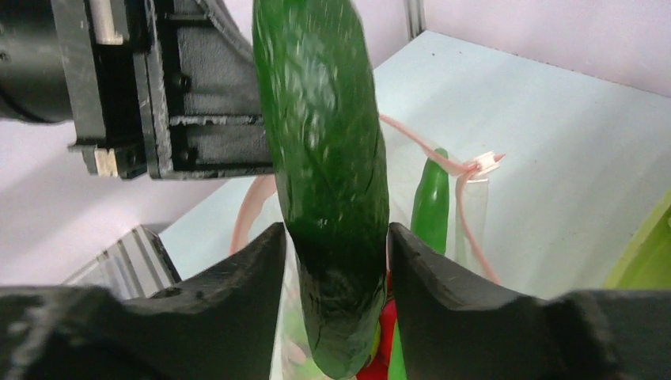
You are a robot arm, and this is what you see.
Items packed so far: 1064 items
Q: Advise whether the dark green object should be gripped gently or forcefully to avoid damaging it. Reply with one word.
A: Gently
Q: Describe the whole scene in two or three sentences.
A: A gripper with two dark fingers holds a long, dark green vegetable-like object above an open, clear bag with pinkish edging. Inside the bag are a bright green elongated item and something red. The bag rests on a pale surface, with another robot arm or gripper at the upper left and a yellow-green object at the right edge.
Q: depth of the surface at [341, 220]
Measure in millimeters.
A: 115 millimeters.
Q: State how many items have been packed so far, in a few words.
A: 1064 items
Q: Along the viewing direction, how far away is the surface at [458, 95] (millimeters)?
A: 612 millimeters.
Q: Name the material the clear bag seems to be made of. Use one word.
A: Plastic
